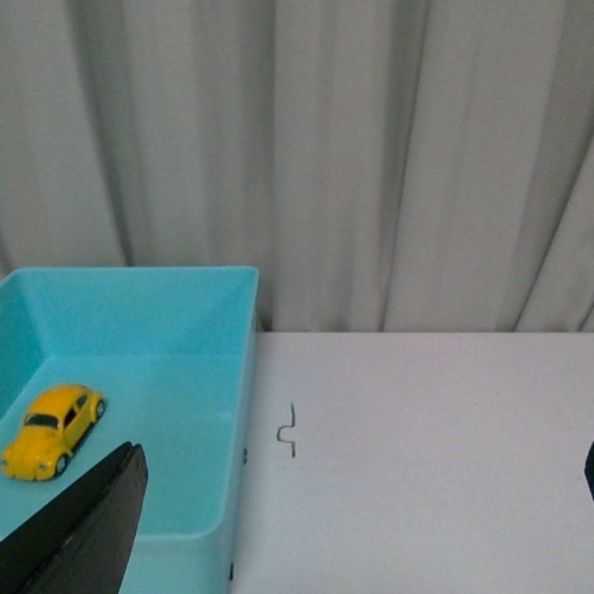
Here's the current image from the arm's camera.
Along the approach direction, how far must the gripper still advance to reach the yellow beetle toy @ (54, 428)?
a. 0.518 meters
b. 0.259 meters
b

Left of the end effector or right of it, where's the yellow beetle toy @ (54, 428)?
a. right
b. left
b

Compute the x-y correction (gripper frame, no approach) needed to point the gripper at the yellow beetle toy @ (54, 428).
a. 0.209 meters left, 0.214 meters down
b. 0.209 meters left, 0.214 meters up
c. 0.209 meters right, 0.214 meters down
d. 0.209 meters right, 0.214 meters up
a

